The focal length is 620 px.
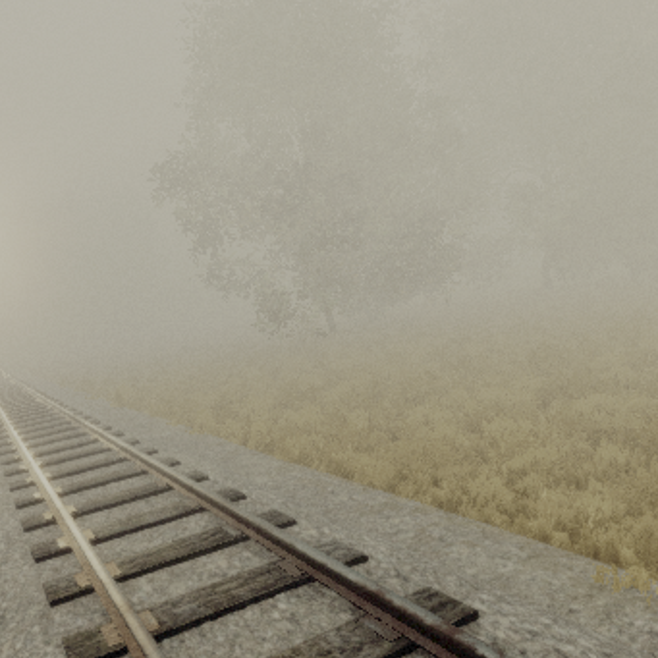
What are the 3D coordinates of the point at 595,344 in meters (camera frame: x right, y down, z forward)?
(6.15, 0.50, 15.89)

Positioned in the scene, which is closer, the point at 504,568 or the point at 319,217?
the point at 504,568

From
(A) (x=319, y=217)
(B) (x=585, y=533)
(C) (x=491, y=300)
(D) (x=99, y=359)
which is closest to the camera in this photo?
(B) (x=585, y=533)

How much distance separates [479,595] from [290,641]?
141 cm

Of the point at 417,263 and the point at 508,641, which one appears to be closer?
the point at 508,641

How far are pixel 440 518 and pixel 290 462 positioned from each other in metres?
3.79

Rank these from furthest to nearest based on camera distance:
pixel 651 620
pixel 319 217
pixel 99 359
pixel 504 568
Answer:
pixel 99 359 > pixel 319 217 > pixel 504 568 > pixel 651 620

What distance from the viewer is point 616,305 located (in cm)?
2414

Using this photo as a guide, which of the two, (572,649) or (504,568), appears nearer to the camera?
(572,649)

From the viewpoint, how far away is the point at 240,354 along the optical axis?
2867 centimetres

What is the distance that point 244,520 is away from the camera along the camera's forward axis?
19.4 ft

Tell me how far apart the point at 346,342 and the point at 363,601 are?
23.5m

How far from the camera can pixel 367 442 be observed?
1032 centimetres

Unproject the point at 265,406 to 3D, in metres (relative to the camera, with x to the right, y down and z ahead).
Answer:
(-1.53, 1.84, 14.20)

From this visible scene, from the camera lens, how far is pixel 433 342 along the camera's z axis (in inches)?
869

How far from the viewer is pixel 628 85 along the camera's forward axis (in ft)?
111

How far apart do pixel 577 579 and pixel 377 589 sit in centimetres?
165

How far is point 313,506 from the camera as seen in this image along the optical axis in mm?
7053

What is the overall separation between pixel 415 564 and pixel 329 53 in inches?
964
